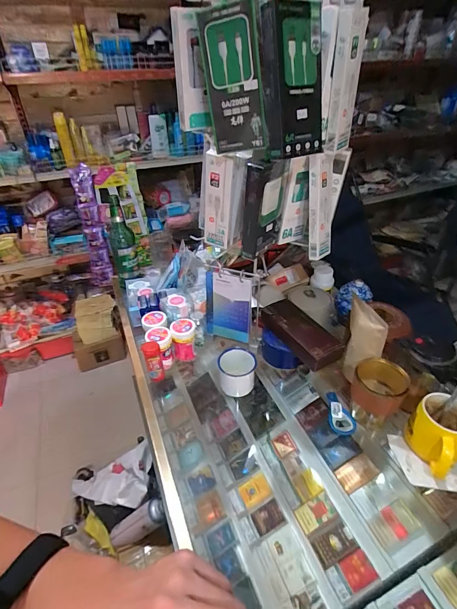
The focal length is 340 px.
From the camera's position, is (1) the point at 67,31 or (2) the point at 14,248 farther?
(2) the point at 14,248

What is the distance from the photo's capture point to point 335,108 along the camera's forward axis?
574 mm

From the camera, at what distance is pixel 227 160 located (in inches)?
24.92

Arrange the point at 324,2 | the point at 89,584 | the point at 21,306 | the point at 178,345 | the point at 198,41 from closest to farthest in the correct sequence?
the point at 89,584 → the point at 324,2 → the point at 198,41 → the point at 178,345 → the point at 21,306

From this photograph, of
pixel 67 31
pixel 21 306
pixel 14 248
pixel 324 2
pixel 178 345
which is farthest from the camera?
pixel 21 306

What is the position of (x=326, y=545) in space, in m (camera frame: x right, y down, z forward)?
(0.211, 0.520, 0.737)

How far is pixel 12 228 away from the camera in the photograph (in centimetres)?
176.3

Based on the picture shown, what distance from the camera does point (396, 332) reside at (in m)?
0.698

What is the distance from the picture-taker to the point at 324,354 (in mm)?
650

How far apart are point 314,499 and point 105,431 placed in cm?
133.5

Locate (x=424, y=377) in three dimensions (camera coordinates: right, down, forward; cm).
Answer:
(36.0, 13.5, 63.1)

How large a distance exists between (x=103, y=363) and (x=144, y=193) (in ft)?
3.602

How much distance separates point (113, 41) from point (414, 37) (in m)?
1.761

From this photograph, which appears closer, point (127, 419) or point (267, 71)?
point (267, 71)

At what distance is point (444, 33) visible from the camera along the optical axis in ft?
6.802

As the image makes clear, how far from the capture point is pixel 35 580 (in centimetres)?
28.0

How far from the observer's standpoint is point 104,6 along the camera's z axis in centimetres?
137.4

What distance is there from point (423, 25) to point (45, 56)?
80.92 inches

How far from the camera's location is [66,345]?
2.091 meters

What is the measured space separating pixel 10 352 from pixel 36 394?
0.953 feet

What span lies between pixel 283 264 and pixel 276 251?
44 mm

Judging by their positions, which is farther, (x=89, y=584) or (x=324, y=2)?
(x=324, y=2)

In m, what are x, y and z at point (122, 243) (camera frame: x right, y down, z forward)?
(-0.293, -0.168, 0.947)
